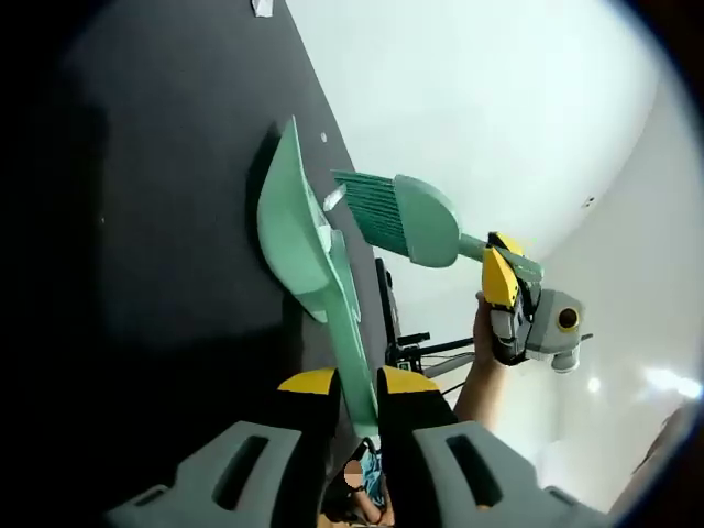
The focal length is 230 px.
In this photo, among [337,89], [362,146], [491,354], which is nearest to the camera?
[491,354]

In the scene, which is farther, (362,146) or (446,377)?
(446,377)

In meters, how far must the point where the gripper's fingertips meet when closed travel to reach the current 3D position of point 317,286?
0.04

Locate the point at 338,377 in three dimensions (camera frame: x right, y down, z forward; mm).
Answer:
(-10, 58, 110)

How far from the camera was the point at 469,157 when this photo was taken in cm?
70.1

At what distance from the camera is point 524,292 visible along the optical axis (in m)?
0.20

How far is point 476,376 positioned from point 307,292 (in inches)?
11.79

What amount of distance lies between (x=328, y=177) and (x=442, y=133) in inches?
20.13

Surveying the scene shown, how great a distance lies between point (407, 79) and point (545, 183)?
33.70 inches

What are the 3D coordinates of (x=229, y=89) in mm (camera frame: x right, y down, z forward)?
(-75, -103, 92)

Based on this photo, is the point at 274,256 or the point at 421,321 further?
the point at 421,321

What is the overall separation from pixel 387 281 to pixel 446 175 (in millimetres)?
756

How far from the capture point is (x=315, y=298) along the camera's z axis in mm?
128

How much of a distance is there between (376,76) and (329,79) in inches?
4.55

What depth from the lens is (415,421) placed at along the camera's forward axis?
6.4 centimetres

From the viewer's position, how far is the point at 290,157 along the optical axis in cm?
11.1

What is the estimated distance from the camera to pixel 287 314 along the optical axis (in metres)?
0.14

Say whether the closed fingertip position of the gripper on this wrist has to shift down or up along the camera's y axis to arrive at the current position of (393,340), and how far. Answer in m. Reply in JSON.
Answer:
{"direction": "down", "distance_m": 0.345}

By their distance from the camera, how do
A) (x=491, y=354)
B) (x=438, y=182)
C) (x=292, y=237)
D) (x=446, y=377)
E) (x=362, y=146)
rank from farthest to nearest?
(x=446, y=377) > (x=438, y=182) > (x=362, y=146) > (x=491, y=354) > (x=292, y=237)

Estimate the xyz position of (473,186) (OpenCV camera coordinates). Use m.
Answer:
(0.482, -0.325, 0.839)

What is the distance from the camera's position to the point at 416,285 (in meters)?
1.82

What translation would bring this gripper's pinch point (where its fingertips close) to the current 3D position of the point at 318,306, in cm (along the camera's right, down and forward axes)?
(-2.1, -2.5, 1.5)

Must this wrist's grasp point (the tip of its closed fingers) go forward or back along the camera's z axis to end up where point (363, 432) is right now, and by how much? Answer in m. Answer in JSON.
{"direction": "back", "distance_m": 0.023}

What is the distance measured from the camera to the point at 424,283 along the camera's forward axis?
1802 millimetres

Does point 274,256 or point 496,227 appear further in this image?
point 496,227

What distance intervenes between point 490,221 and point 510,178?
1.086 feet

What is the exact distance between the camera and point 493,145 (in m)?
0.64
